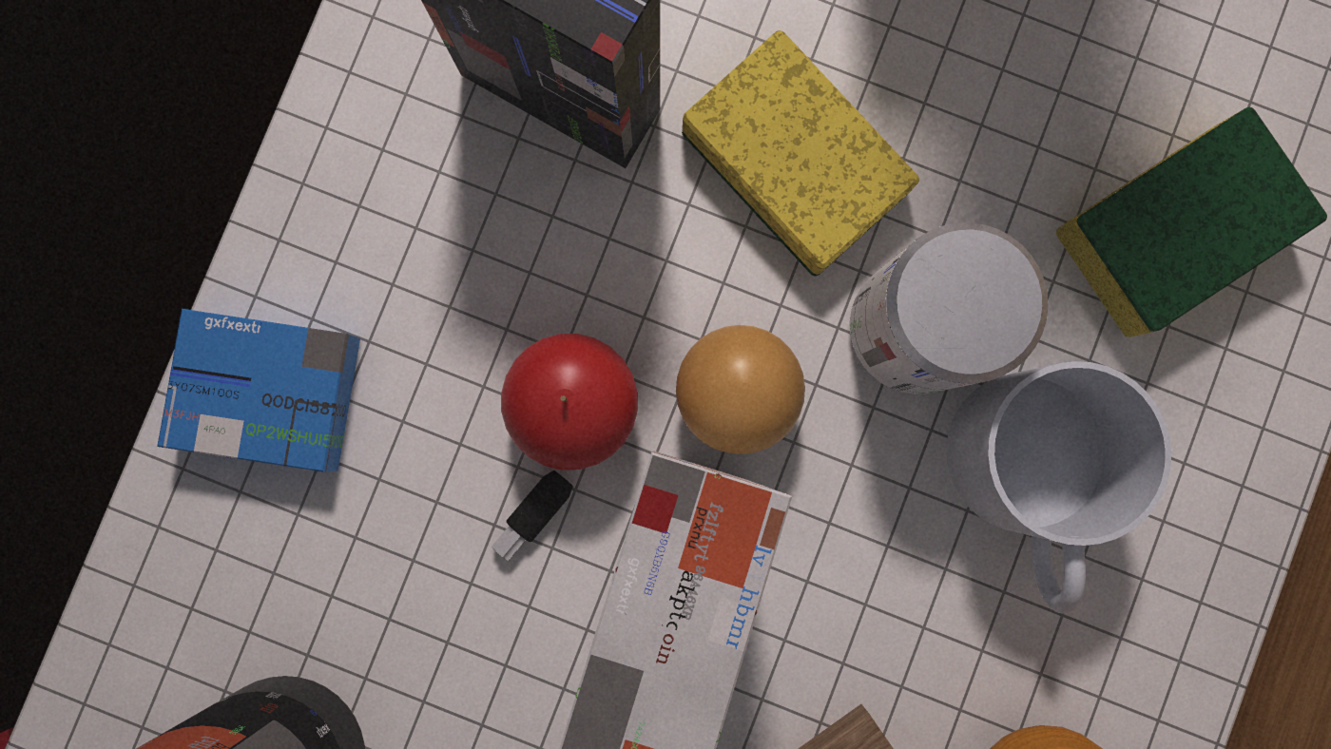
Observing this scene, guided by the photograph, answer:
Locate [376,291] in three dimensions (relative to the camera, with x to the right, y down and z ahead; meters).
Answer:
(-0.159, -0.046, 0.630)

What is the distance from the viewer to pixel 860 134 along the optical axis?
60.5 cm

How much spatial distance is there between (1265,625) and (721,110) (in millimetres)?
404

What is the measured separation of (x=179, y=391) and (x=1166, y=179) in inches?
20.68

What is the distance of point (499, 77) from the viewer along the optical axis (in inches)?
23.26

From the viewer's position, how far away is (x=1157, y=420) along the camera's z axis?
547 millimetres

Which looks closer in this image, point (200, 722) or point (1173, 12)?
point (200, 722)

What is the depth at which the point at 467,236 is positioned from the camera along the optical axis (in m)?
0.632

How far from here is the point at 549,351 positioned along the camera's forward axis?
572 mm

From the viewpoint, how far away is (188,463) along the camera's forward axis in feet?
2.044

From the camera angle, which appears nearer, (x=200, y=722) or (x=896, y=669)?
(x=200, y=722)

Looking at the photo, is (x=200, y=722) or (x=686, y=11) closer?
(x=200, y=722)

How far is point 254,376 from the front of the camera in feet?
1.964

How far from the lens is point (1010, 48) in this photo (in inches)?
25.20

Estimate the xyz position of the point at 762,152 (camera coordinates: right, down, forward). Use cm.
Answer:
(5.1, -11.7, 60.4)

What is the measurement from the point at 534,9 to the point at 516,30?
31 mm

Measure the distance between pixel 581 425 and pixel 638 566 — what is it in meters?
0.164
